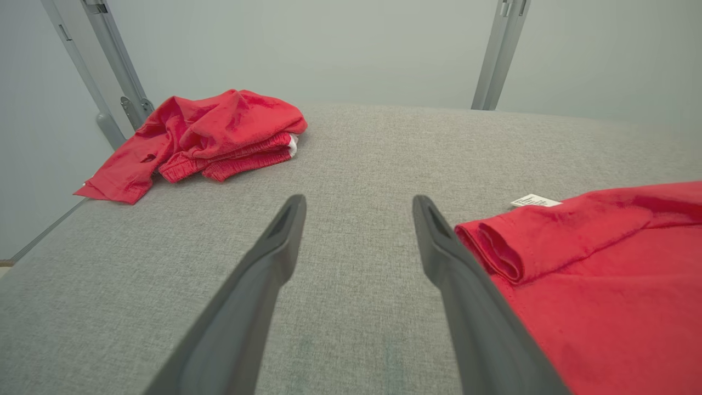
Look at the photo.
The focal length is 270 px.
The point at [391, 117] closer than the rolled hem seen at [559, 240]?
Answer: No
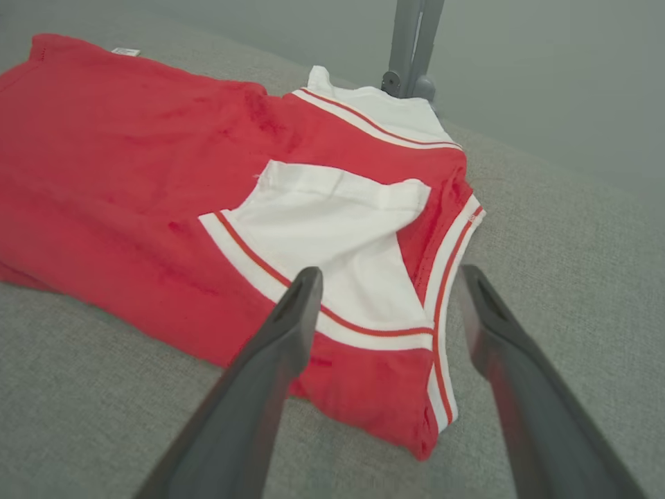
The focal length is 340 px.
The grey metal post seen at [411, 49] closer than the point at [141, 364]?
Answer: No
